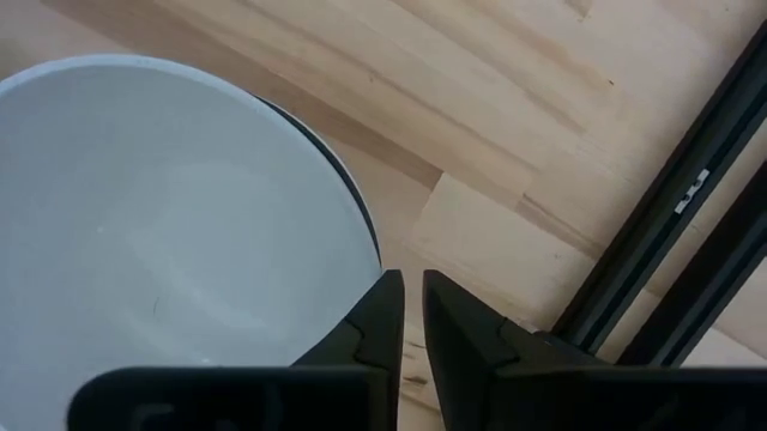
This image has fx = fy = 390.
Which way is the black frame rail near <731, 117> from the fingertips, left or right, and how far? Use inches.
right by 7.6
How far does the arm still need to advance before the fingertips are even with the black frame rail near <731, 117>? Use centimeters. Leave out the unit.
13.6
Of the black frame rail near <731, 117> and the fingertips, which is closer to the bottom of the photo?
the fingertips
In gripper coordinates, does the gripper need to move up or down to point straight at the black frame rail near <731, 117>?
up
